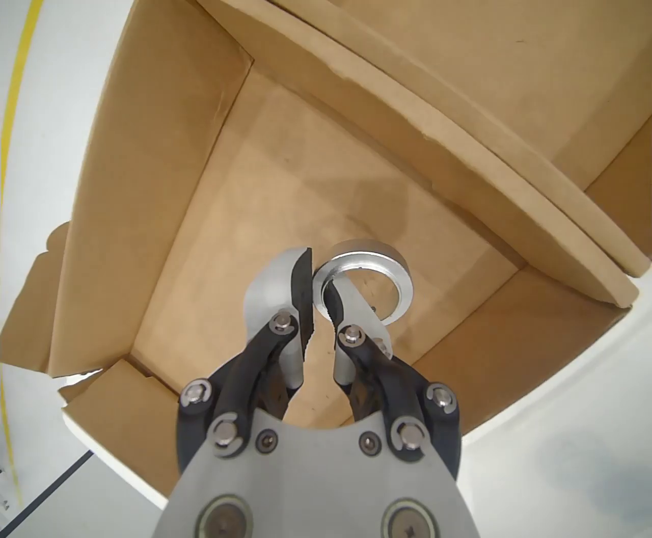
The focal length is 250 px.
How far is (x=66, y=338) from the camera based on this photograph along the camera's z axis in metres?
0.18

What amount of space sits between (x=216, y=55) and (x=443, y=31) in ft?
0.40

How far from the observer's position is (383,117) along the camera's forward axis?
92 millimetres

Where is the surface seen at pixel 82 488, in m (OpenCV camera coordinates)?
(-0.513, 0.472, 0.463)

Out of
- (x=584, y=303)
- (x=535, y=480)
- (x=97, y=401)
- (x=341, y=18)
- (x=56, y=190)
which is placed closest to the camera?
(x=341, y=18)

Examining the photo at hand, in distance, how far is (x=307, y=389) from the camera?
20.2 cm

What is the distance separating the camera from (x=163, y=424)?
223 millimetres

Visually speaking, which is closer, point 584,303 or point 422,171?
point 584,303

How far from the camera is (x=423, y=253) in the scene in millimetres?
150

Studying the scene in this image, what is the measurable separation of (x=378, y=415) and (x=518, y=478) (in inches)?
9.25

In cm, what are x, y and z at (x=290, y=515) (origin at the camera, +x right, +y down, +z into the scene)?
(-0.6, 4.9, 4.7)

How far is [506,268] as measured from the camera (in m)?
0.14

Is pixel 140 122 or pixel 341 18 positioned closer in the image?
pixel 341 18

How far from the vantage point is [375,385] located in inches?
2.89

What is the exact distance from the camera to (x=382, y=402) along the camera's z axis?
6.8cm

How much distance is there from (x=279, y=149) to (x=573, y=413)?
0.28m

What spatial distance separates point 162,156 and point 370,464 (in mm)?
181

